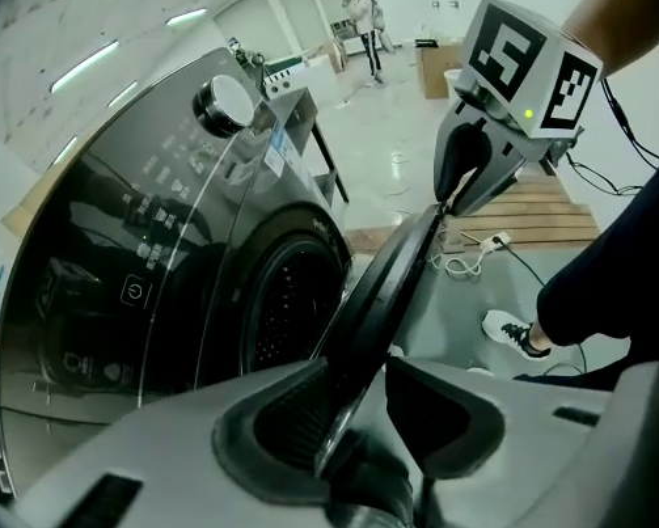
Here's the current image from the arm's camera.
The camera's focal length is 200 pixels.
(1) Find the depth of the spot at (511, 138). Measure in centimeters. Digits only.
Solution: 10.4
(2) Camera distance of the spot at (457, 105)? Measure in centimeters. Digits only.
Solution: 14.0
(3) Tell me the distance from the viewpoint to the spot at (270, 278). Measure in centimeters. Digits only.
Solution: 24.8
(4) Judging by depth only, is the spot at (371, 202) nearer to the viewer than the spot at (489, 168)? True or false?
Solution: False
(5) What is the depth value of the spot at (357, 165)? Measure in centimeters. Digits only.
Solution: 161.4
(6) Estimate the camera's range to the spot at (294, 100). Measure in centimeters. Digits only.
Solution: 70.9
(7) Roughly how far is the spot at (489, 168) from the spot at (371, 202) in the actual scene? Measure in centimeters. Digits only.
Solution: 131.9
